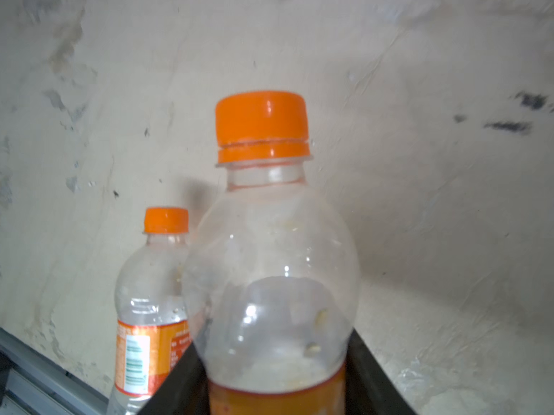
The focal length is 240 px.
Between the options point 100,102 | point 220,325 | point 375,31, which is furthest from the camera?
point 100,102

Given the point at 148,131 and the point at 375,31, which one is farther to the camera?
the point at 148,131

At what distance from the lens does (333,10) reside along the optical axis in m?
0.18

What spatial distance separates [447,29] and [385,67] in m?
0.04

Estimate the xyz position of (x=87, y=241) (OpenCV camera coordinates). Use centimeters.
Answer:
(-19.3, 3.2, 24.6)

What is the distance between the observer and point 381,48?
0.17m

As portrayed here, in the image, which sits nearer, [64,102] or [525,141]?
[525,141]

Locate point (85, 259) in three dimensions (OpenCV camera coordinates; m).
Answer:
(-0.194, 0.050, 0.246)

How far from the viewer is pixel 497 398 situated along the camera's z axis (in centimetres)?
14.8

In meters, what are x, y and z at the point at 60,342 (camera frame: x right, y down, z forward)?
(-0.225, 0.131, 0.252)

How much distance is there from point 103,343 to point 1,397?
0.16 metres

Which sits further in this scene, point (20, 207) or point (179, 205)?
point (20, 207)

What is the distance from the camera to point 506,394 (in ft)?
0.48

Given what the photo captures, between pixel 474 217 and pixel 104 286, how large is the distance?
31.5 cm

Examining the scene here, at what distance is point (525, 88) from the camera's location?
14.7 centimetres

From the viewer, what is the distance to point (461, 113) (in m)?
0.16

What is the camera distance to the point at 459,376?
15.4cm

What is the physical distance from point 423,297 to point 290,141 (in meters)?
0.15

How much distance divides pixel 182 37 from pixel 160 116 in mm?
71

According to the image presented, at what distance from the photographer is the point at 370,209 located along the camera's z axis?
6.73 inches

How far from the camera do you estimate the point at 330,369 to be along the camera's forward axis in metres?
0.07

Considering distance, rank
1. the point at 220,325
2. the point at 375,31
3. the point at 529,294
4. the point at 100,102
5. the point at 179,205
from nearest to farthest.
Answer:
the point at 220,325 → the point at 529,294 → the point at 375,31 → the point at 179,205 → the point at 100,102
